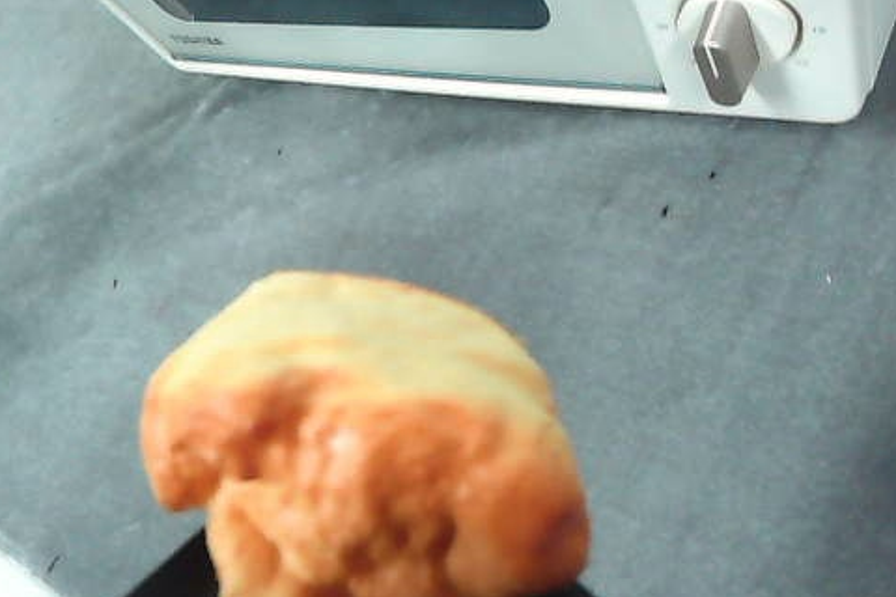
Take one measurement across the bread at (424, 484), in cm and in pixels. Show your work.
Physical size ≈ 3.8 cm
Endpoints: (219, 583), (559, 420)
Size in pixels = √((559 − 219)² + (583 − 420)²) = 377 px
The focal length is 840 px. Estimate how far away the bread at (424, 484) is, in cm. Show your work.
Depth = focal length × physical size ÷ size in pixels = 840 × 3.8 ÷ 377 = 8.5 cm
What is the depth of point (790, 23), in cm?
24.8
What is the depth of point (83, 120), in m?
0.576
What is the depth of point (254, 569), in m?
0.083
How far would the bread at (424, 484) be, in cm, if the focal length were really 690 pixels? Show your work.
Depth = focal length × physical size ÷ size in pixels = 690 × 3.8 ÷ 377 = 7.0 cm
